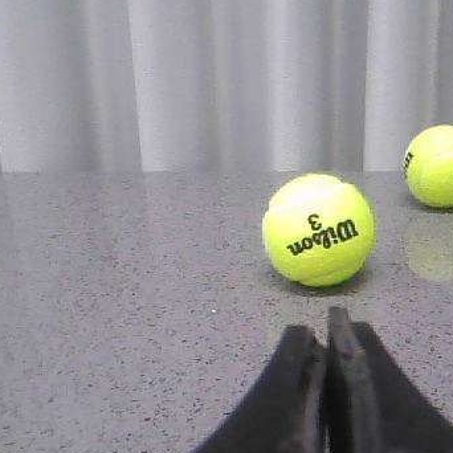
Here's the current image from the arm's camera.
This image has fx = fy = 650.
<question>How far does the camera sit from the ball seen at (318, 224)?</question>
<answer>36.5 cm.</answer>
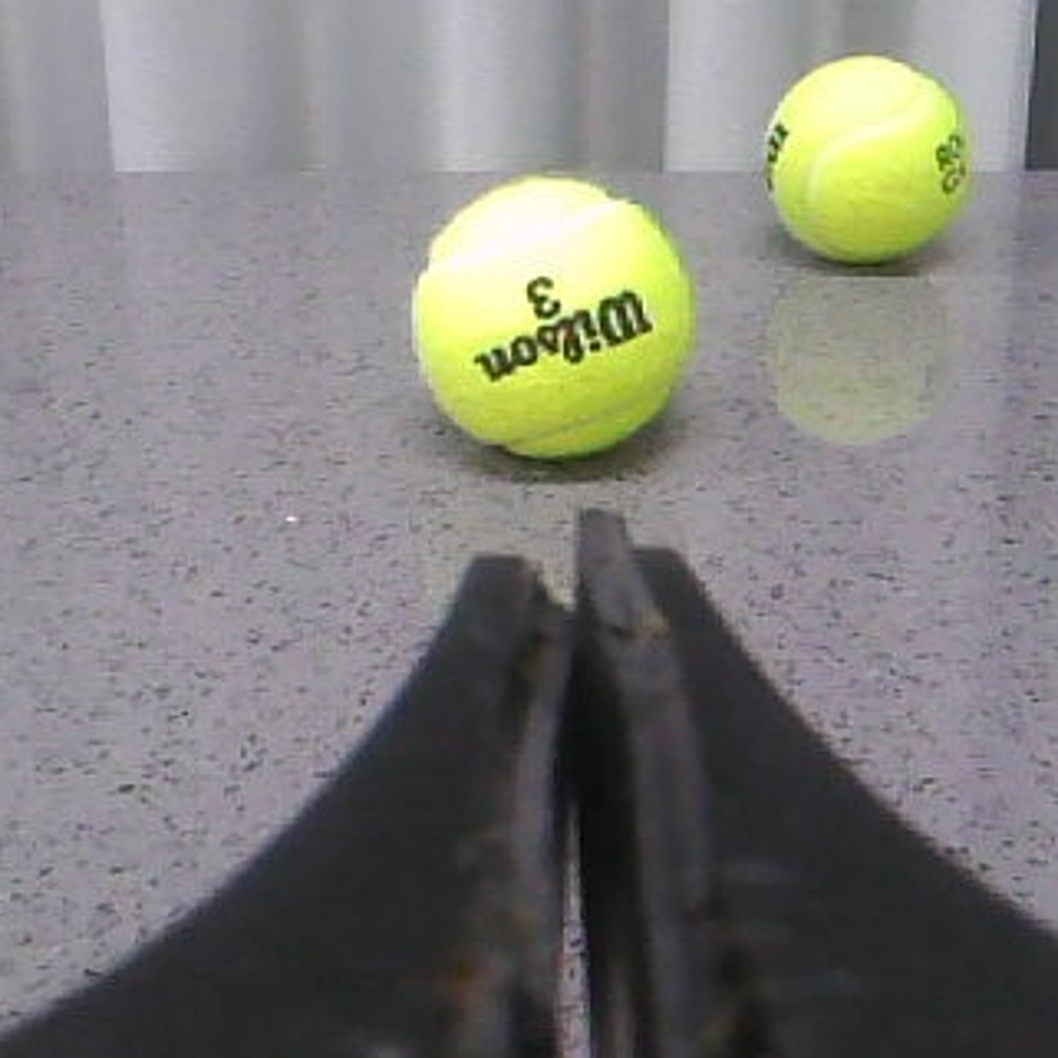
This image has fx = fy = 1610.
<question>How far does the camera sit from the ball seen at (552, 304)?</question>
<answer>36.4 cm.</answer>
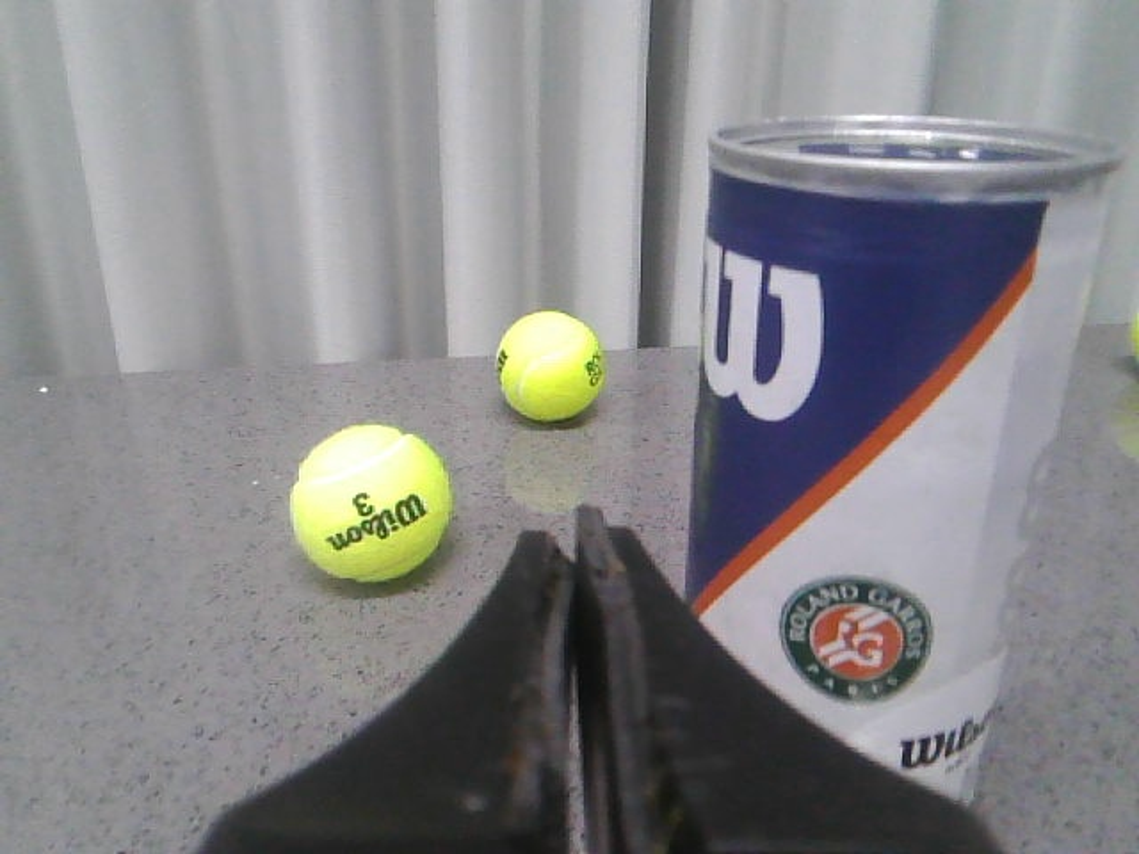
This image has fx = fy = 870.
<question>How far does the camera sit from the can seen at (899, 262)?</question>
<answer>14.4 cm.</answer>
